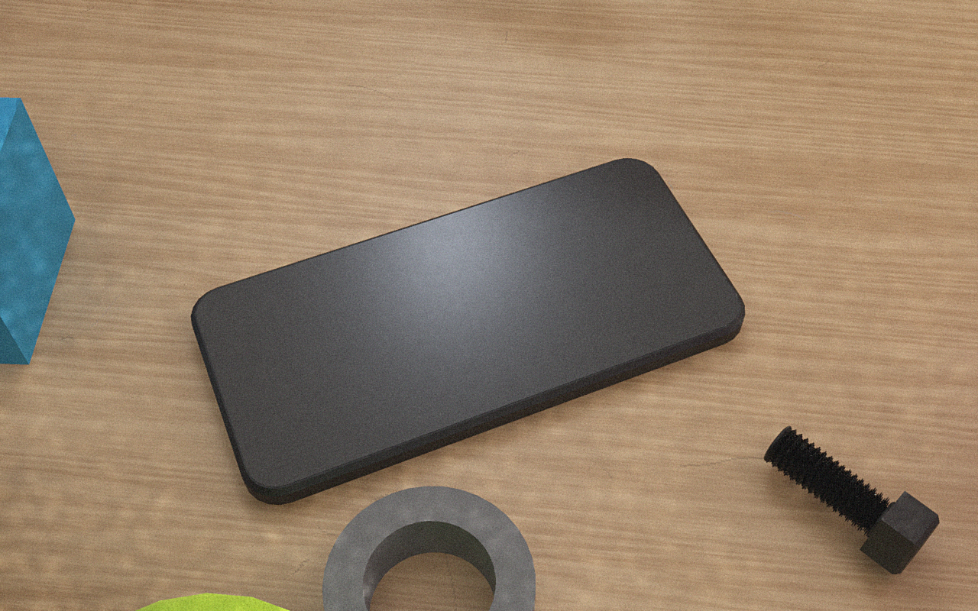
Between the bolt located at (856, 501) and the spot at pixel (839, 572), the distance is 1.9 centimetres.
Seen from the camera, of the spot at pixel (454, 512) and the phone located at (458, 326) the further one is the phone located at (458, 326).
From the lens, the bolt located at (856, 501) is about 30.5 centimetres away.
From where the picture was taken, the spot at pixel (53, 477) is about 32.5 centimetres away.
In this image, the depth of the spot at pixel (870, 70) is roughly 41.4 centimetres.
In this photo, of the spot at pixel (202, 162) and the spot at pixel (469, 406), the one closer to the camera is the spot at pixel (469, 406).
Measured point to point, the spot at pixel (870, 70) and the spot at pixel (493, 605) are 24.0 centimetres apart.
